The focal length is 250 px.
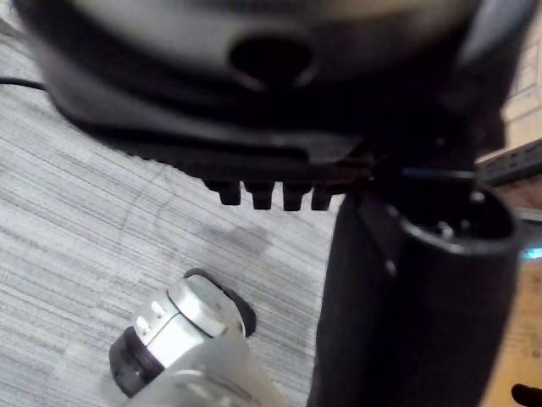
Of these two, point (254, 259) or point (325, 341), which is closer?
point (325, 341)

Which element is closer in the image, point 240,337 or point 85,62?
point 85,62

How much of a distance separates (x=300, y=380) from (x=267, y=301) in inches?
8.66

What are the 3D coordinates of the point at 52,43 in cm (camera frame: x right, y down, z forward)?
(-3.6, -2.8, 3.9)

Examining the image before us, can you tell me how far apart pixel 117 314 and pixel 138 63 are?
24.37 inches

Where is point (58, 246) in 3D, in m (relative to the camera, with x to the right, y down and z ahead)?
(-0.448, 0.055, 0.507)

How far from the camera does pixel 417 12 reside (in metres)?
0.04

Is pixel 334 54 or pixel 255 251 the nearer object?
pixel 334 54

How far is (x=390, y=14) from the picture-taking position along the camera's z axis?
0.126 feet

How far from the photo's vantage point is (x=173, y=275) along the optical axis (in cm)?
56.9

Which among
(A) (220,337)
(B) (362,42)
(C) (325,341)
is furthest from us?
(A) (220,337)

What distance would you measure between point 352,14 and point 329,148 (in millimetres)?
25

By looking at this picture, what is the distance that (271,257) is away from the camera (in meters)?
0.66

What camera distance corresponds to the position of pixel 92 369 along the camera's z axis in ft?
1.64

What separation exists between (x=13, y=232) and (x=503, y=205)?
715mm

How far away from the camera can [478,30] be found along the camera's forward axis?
4.2 centimetres

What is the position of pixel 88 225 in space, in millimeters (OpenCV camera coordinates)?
(-402, 14, 528)

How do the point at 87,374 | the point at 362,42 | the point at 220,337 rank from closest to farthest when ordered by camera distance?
the point at 362,42
the point at 220,337
the point at 87,374

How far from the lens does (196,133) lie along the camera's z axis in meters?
0.05

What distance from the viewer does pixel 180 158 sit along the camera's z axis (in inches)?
2.46

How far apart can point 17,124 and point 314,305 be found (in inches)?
30.86

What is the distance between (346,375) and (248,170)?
6.0 cm

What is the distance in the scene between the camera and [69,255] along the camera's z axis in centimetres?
51.1
